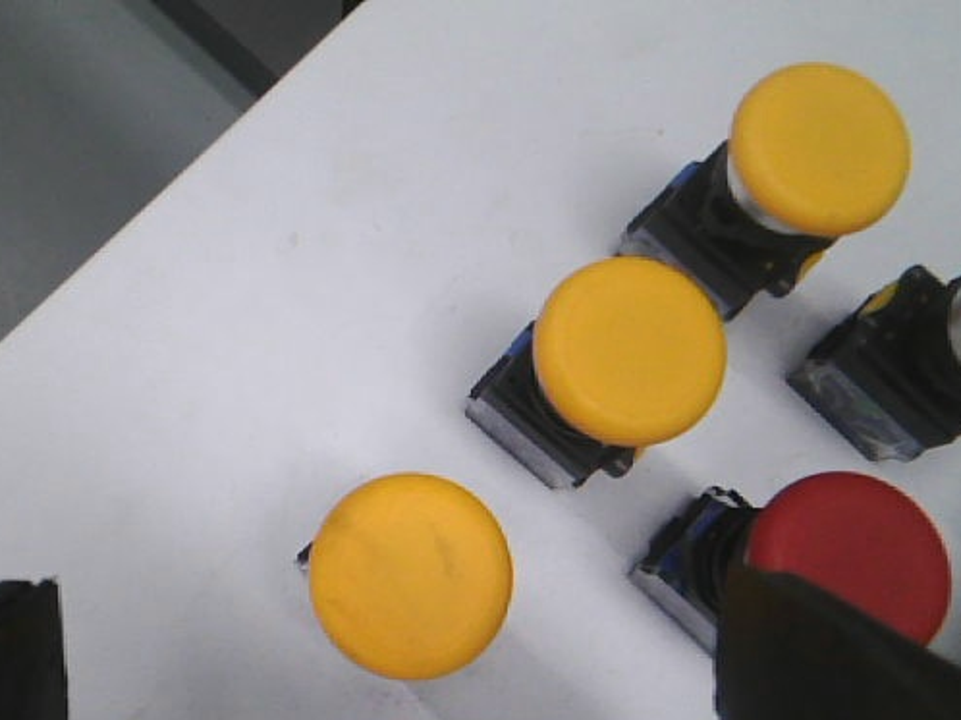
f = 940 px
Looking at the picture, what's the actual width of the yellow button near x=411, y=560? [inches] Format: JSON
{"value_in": 1.5}
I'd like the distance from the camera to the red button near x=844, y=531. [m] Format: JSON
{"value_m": 0.181}
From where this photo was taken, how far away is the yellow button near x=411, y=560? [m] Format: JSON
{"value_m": 0.175}
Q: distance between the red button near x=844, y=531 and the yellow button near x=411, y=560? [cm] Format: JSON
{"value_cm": 8.2}
